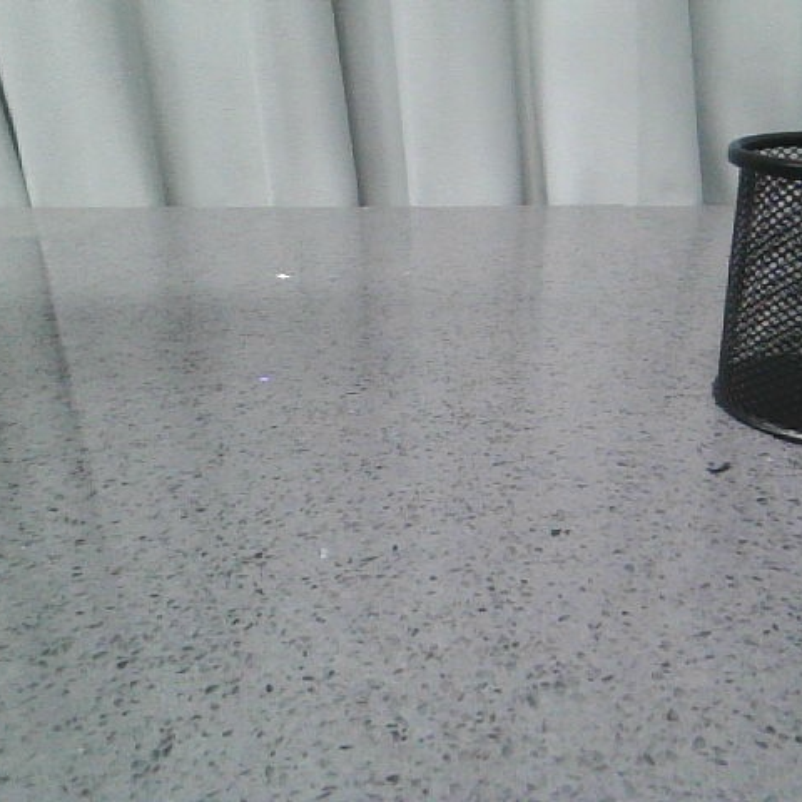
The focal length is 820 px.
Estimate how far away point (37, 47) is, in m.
0.622
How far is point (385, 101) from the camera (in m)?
0.683
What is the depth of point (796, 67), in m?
0.660
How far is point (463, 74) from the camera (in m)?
0.634
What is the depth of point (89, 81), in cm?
63.3
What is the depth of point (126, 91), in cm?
64.1
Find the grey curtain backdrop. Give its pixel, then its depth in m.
(86, 102), 0.637 m
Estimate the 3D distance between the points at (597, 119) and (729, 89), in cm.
12.4
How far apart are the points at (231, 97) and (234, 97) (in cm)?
0.3
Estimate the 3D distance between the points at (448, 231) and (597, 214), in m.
0.124
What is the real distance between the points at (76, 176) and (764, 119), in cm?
56.3
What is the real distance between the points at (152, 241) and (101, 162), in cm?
7.0
